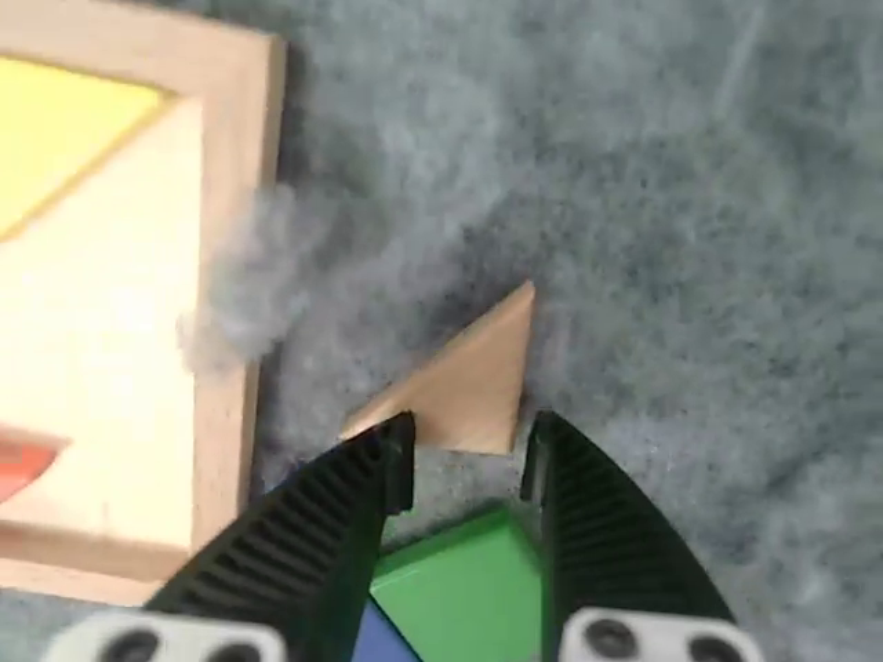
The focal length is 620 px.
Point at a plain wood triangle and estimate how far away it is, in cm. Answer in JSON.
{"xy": [476, 379], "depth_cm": 11.2}
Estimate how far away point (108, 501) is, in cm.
13.5
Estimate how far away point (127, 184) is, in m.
0.105
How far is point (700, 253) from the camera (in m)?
0.110
